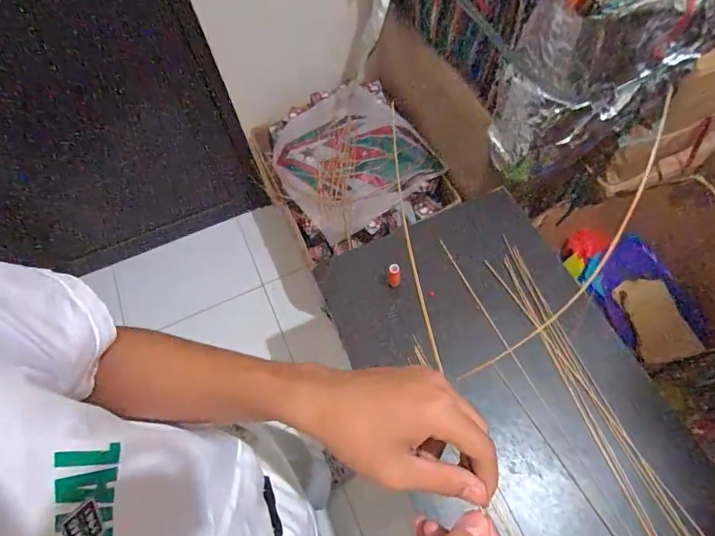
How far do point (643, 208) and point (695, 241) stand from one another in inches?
7.16

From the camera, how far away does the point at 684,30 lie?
27.01 inches

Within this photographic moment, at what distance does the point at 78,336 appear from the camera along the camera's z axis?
33.5 centimetres

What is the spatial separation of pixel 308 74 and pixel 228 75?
1.027 feet

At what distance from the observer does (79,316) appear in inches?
13.65

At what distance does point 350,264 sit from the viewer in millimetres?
854

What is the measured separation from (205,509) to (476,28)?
0.930 metres

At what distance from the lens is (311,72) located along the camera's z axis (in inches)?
64.17

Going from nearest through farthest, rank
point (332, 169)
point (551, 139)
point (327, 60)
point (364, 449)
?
1. point (364, 449)
2. point (551, 139)
3. point (332, 169)
4. point (327, 60)

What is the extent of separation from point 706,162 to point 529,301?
107.4cm

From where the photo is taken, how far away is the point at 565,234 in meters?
1.437

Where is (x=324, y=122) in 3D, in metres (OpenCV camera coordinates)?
(-0.097, -0.424, 1.281)

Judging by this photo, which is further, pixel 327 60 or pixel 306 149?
pixel 327 60

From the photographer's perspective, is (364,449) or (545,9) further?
(545,9)

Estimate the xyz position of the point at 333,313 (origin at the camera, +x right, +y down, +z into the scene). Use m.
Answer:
(-0.046, 0.089, 0.855)

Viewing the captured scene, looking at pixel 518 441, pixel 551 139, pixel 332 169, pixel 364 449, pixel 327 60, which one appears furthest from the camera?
pixel 327 60

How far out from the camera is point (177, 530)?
0.274m

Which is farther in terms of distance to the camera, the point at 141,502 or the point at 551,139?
the point at 551,139

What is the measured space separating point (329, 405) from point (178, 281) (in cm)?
153.5

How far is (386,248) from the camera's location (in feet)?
2.766

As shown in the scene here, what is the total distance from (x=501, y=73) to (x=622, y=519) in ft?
2.459

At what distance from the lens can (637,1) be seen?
0.601 meters

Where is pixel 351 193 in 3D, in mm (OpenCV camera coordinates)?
(-16, -200, 1181)
